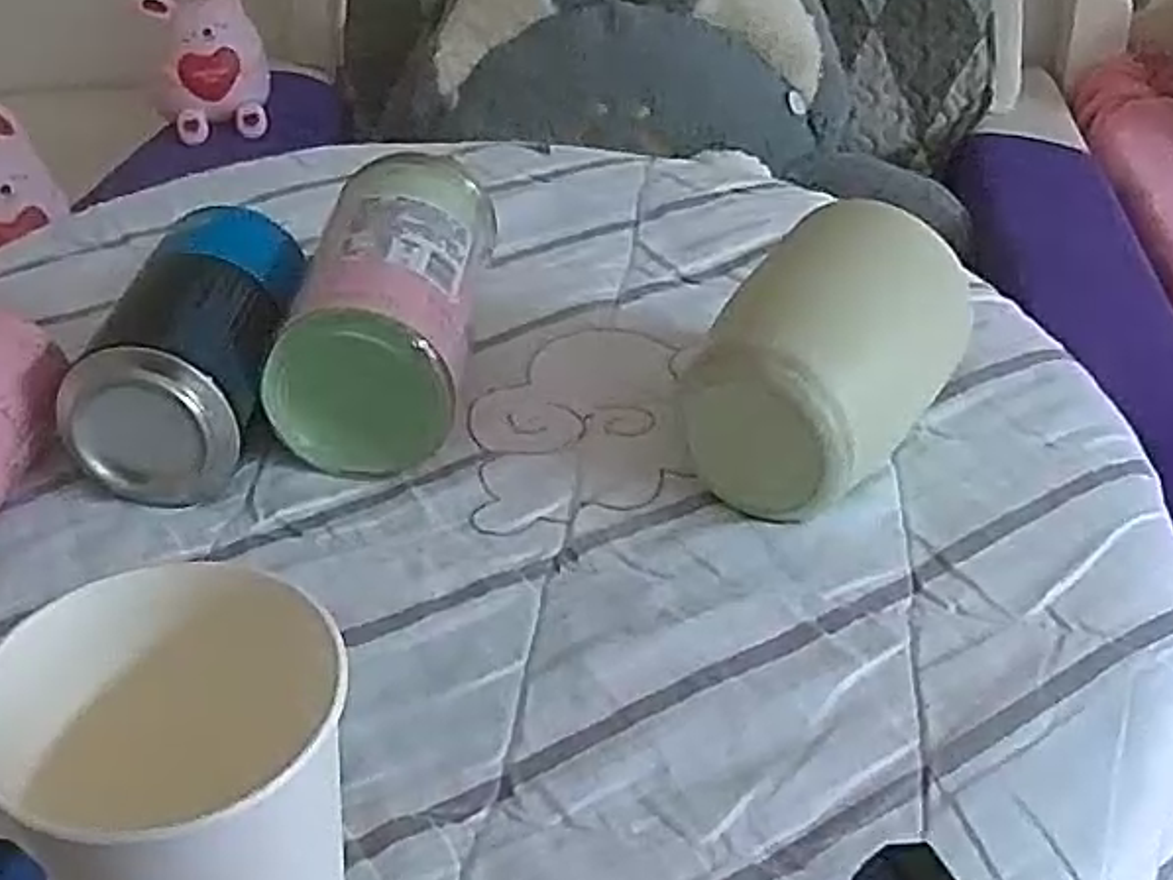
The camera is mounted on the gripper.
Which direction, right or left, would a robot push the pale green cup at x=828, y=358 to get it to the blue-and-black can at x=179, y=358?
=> left
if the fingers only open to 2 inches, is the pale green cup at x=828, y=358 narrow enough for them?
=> no
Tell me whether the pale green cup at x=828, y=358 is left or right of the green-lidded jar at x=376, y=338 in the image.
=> right
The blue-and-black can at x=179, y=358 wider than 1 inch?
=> yes
